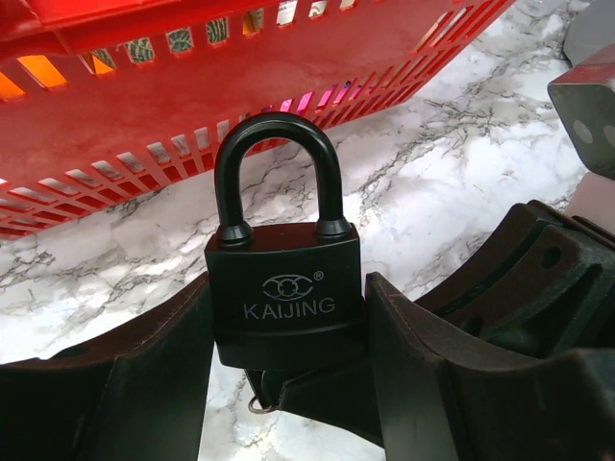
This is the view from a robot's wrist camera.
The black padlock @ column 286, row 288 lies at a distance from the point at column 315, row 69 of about 14.8 cm.
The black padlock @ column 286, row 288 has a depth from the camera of 12.8 cm.
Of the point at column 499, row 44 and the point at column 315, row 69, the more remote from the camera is the point at column 499, row 44.
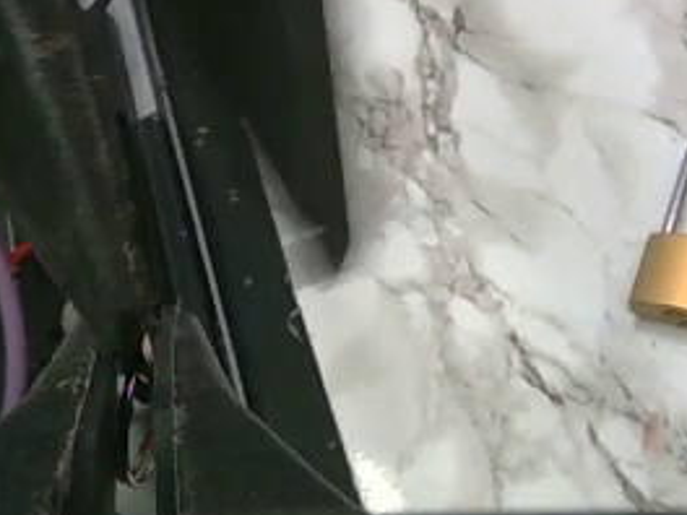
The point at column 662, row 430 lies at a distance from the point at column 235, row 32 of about 23.1 cm.
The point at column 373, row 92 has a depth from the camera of 42.8 cm.
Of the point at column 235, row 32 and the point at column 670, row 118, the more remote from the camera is the point at column 670, row 118.
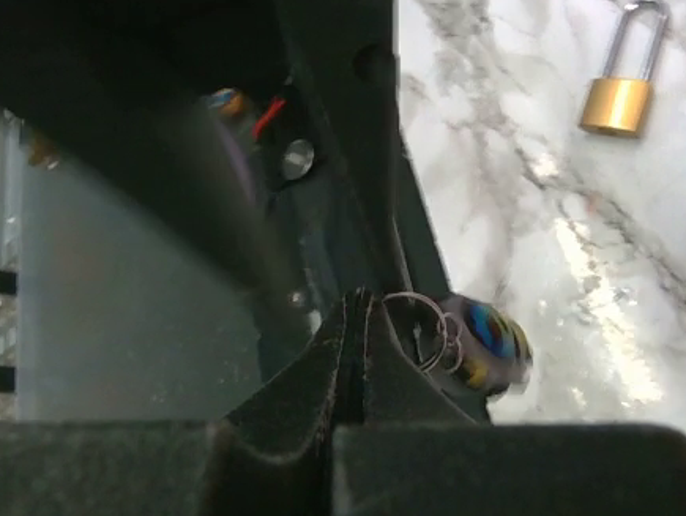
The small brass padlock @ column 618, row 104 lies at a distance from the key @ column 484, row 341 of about 18.8 cm.
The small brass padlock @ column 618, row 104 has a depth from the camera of 28.8 cm.
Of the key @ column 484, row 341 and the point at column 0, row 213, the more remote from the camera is the point at column 0, row 213.
